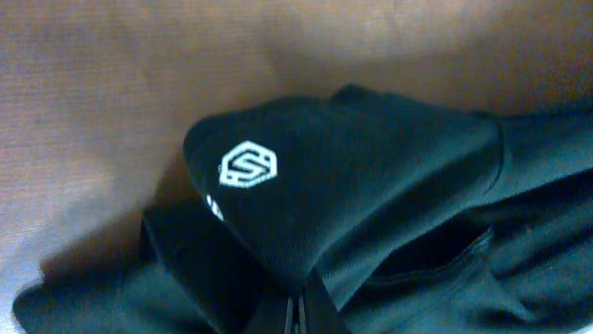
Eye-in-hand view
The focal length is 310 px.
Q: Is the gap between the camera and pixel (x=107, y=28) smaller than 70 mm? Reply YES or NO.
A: NO
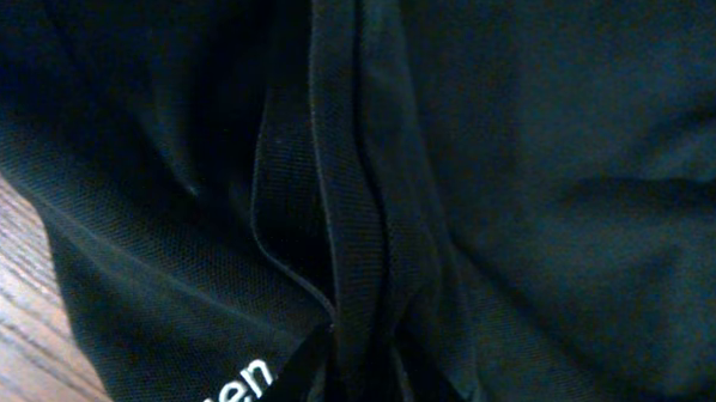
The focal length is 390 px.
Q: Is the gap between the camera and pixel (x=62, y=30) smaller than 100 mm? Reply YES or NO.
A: NO
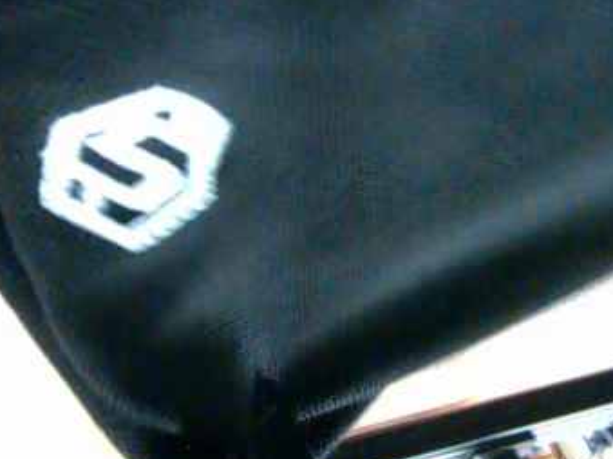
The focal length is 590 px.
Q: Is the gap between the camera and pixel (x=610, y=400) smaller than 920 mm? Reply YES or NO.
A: YES
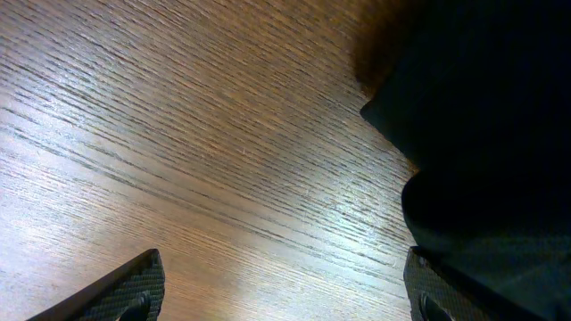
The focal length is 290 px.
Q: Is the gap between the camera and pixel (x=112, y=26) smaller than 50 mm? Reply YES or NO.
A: NO
